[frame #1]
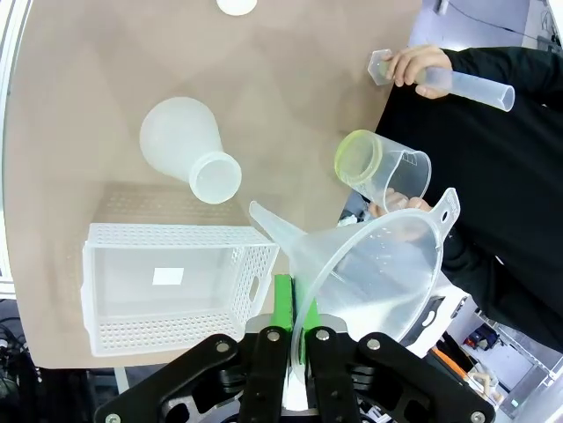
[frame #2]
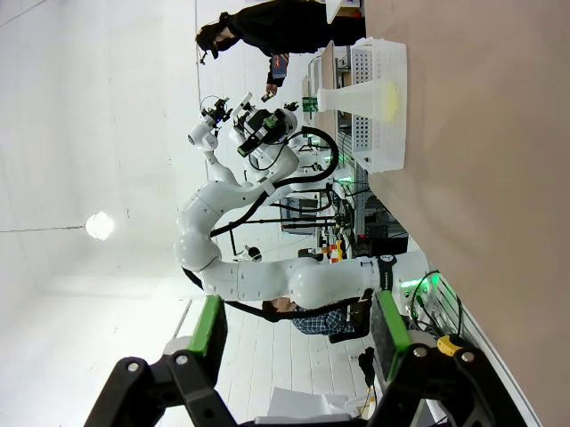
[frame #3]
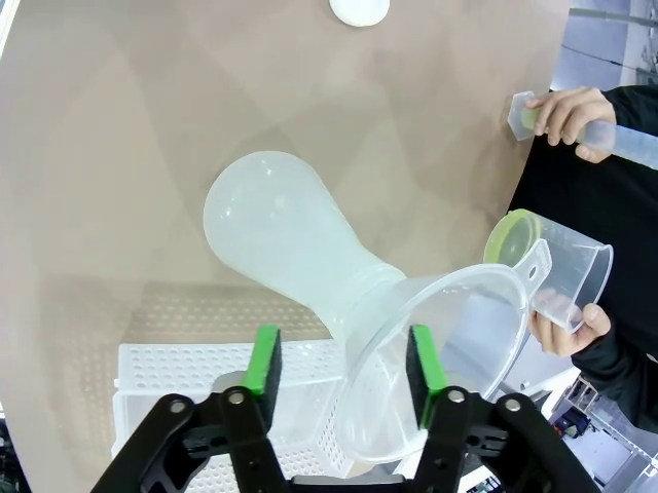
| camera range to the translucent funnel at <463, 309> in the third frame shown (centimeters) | 17 |
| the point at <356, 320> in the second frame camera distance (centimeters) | 250 |
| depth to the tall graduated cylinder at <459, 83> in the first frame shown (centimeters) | 38 |
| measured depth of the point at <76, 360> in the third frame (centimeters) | 27 |
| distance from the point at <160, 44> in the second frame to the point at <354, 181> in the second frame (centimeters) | 384 |
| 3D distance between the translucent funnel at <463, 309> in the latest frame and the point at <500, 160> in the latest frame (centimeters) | 35 |
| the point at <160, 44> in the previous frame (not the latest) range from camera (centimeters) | 395 |
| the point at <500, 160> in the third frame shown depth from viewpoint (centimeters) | 44 |
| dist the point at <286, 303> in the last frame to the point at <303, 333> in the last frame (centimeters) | 5 |
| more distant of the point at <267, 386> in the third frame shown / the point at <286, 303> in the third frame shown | point at <286, 303> in the third frame shown |
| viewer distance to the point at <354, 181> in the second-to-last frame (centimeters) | 184 |
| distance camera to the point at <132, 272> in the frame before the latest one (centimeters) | 452 |
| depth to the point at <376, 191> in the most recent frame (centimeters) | 36 |
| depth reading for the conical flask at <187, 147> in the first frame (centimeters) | 28 |
